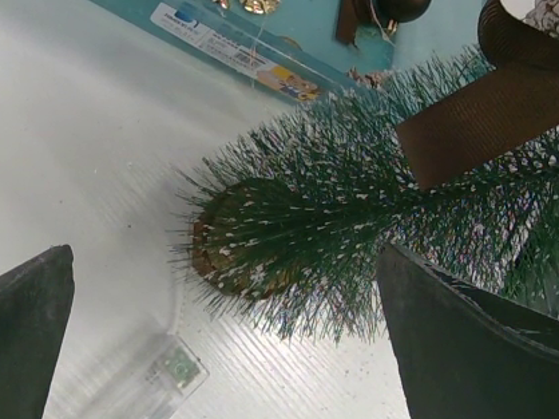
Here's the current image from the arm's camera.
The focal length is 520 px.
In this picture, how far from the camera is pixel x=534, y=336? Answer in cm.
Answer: Estimated at 8.6 centimetres.
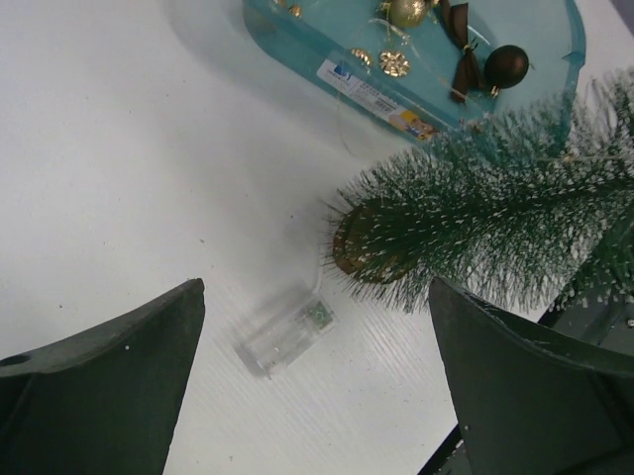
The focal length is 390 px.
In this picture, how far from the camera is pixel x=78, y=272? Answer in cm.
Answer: Estimated at 28.9 centimetres.
